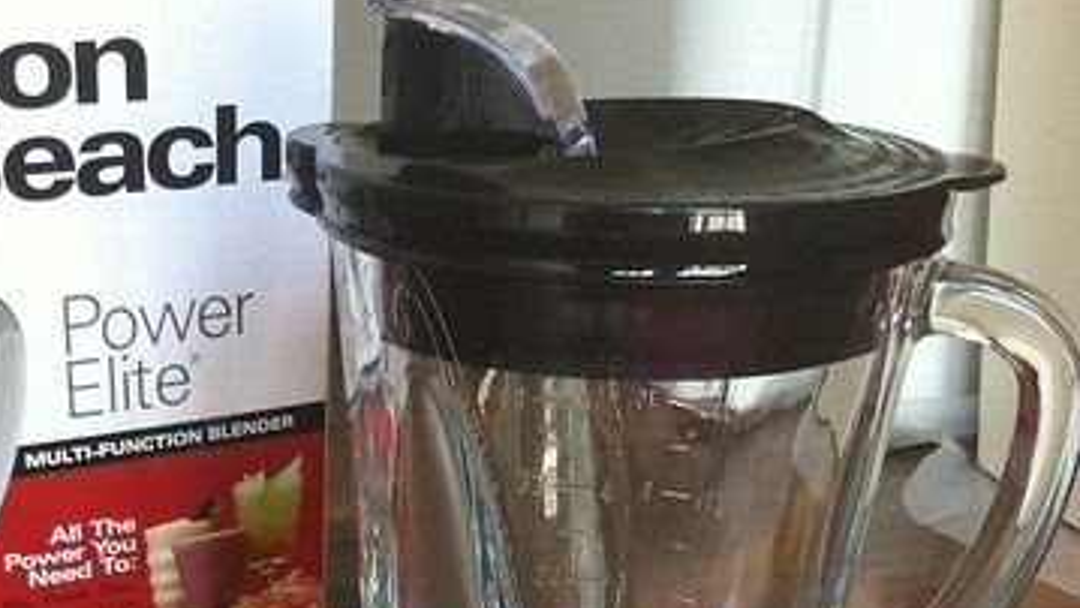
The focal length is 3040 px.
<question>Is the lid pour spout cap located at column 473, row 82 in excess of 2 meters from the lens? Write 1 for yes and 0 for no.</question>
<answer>0</answer>
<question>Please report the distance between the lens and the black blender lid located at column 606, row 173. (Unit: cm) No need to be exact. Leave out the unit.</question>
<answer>76</answer>
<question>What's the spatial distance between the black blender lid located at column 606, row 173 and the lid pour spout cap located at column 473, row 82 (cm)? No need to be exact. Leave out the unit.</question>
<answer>5</answer>
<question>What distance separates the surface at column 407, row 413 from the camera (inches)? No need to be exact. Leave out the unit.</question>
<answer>34</answer>
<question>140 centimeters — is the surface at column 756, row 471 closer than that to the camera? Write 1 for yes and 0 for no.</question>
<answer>1</answer>
